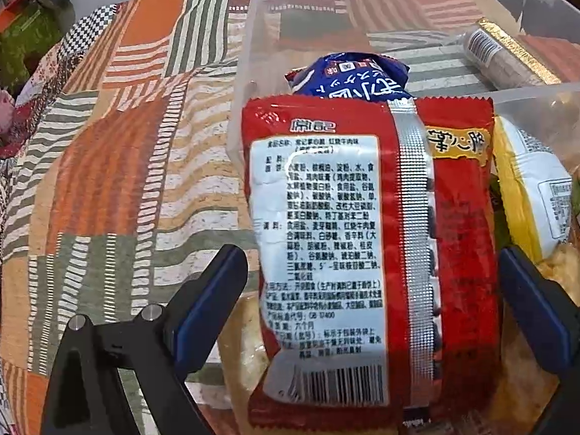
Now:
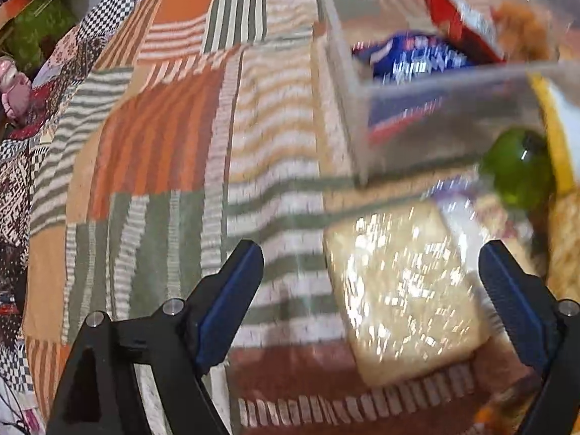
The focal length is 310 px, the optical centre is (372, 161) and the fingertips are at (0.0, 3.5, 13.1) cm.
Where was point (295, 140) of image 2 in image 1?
[218, 185]
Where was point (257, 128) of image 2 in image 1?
[187, 167]
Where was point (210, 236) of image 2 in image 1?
[139, 284]
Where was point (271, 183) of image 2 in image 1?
[191, 234]
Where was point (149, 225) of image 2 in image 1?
[89, 268]
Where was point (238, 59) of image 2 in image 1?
[184, 86]
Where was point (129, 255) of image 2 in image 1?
[71, 297]
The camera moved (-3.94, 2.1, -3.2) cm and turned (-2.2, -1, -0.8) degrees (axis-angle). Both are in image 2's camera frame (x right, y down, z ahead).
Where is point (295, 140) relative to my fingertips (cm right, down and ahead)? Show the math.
Match in image 1: (218, 185)
Lens distortion: too large to triangulate
Depth ≈ 20.6 cm
Right of the camera = (x - centre x) * depth / focal length = (295 - 372) * 20.6 / 310 = -5.1 cm
Down from the camera = (y - centre y) * depth / focal length = (140 - 161) * 20.6 / 310 = -1.4 cm
Offset = (right, down, depth) - fingertips = (-5.1, -1.4, 20.6) - (0.0, 3.5, 13.1) = (-5.1, -4.9, 7.5) cm
Between the fingers? no
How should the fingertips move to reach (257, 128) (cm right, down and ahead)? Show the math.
Match in image 1: (187, 167)
Lens distortion: too large to triangulate
Depth ≈ 22.8 cm
Right of the camera ≈ -8.9 cm
Down from the camera ≈ -2.6 cm
Offset = (right, down, depth) - fingertips = (-8.9, -2.6, 22.8) - (0.0, 3.5, 13.1) = (-8.9, -6.1, 9.7) cm
Between the fingers? no
